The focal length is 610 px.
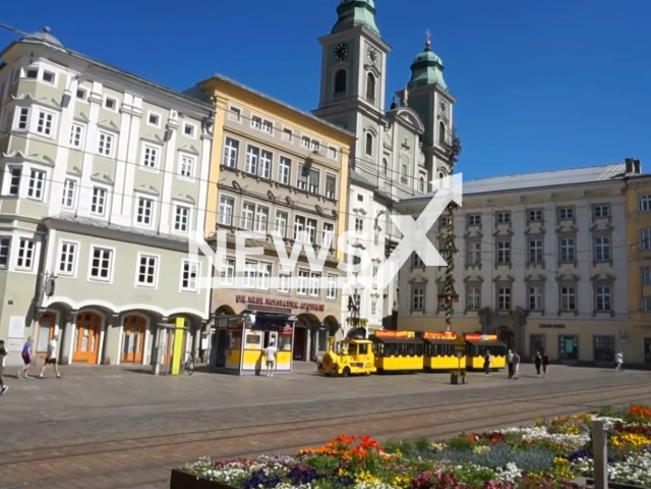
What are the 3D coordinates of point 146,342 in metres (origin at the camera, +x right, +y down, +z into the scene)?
(-9.77, 5.37, 33.59)

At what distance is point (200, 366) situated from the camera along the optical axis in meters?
34.2

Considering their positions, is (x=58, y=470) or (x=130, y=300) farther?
(x=130, y=300)

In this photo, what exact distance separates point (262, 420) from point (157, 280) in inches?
820

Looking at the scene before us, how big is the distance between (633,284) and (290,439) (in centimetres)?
4391

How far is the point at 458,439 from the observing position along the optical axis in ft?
30.2

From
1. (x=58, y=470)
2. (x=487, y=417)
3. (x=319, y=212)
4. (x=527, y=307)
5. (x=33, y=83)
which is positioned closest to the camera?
(x=58, y=470)

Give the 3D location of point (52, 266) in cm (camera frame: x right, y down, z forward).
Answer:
(-1300, 104, 2923)

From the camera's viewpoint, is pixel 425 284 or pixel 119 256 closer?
pixel 119 256

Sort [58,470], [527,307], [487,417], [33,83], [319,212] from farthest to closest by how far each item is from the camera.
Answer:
[527,307], [319,212], [33,83], [487,417], [58,470]

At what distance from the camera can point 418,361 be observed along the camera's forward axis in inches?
1471

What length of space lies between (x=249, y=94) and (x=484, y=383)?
2305cm

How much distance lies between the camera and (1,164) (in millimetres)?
29344

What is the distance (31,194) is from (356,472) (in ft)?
90.7

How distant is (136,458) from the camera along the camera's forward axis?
959 centimetres

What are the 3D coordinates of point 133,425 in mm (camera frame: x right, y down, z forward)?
(-4062, 3825, 13008)

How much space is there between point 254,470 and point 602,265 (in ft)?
162

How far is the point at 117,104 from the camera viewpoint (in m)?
33.4

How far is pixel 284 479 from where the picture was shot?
6.01 meters

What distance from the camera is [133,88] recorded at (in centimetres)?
3406

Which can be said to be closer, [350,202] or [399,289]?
[350,202]

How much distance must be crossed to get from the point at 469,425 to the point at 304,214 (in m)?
30.3

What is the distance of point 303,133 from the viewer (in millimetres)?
44156
